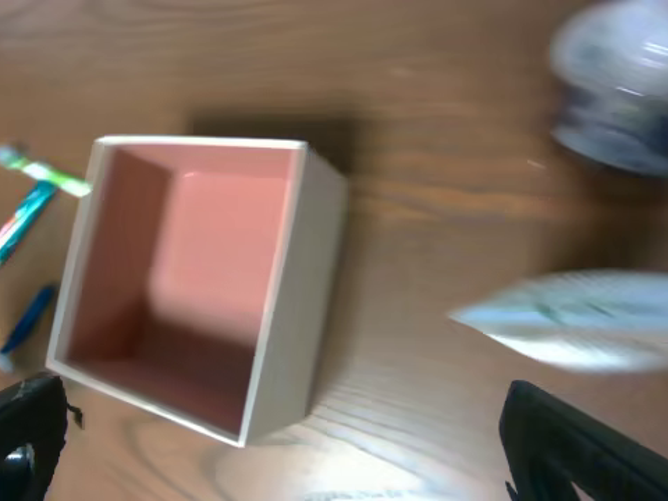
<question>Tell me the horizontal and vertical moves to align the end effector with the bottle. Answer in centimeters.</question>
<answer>right: 14 cm, then up: 7 cm</answer>
